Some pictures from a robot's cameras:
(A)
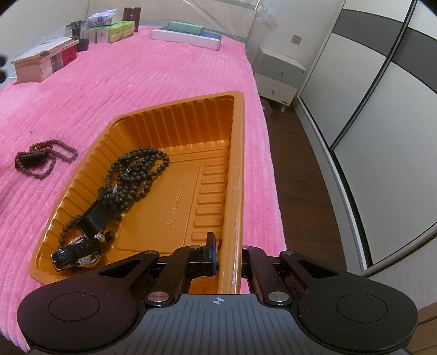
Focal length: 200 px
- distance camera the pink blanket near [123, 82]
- Roughly 44.5 cm.
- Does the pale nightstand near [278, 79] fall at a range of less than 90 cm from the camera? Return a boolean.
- False
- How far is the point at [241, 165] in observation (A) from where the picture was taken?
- Roughly 15.5 cm.
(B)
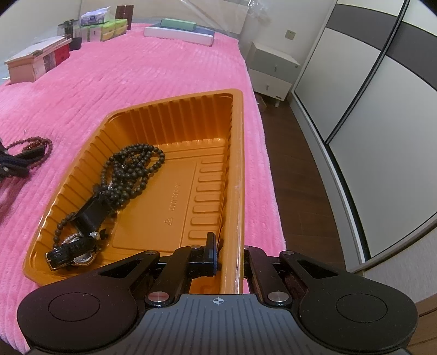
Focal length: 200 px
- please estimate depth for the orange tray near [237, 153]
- Roughly 15.2 cm.
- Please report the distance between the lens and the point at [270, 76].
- Roughly 147.9 cm.
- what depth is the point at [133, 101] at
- Roughly 38.0 cm.
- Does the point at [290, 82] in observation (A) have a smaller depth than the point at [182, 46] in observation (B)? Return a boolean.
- False
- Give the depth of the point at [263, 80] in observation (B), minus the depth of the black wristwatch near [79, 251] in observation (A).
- 136.9 cm.
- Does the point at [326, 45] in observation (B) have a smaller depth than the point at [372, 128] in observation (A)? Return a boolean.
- False
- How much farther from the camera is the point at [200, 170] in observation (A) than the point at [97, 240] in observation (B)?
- 6.7 cm.
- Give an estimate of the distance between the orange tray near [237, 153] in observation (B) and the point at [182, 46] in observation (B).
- Roughly 84.3 cm.
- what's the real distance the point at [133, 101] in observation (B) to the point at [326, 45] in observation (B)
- Roughly 176.0 cm.
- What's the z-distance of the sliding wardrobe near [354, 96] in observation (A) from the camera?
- Roughly 104.7 cm.
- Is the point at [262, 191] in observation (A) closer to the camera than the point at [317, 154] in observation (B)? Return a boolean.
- True
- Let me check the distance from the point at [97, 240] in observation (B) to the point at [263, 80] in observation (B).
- Roughly 172.3 cm.
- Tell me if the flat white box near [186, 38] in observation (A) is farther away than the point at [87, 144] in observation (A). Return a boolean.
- True
